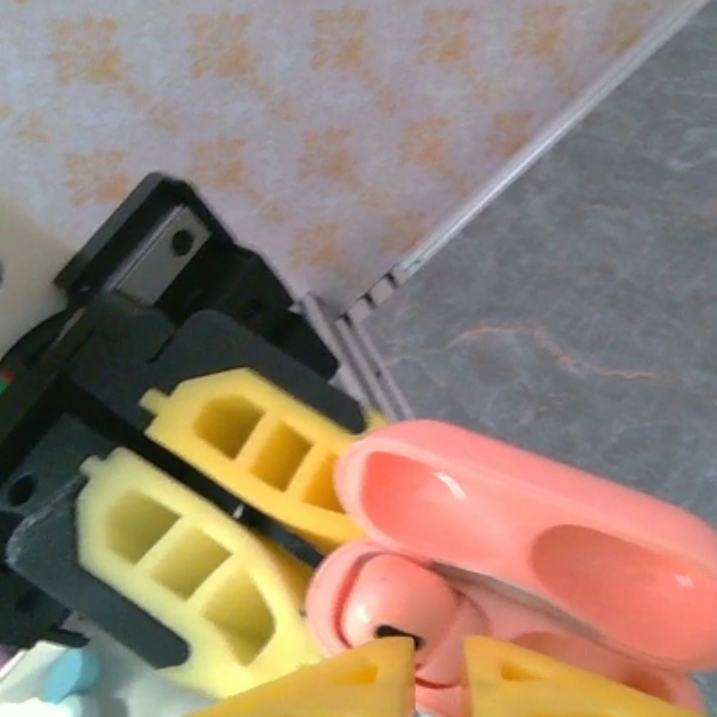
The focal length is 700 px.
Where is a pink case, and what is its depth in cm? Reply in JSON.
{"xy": [498, 541], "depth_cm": 9.9}
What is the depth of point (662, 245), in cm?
50.3
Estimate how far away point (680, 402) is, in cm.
44.7
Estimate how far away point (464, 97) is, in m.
0.642
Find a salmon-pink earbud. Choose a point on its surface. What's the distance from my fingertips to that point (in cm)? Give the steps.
Where the fingertips would meet: pixel (439, 668), depth: about 9.3 cm
Salmon-pink earbud: pixel (400, 598), depth: about 10.3 cm
Ahead = object depth - fingertip depth = 10.3 - 9.3 = 1.0 cm
Right of the fingertips: about -0.6 cm
Down from the fingertips: about -0.7 cm
Straight-line distance = sqrt(ahead^2 + right^2 + down^2) = sqrt(1.0^2 + (-0.6)^2 + (-0.7)^2) = 1.4 cm
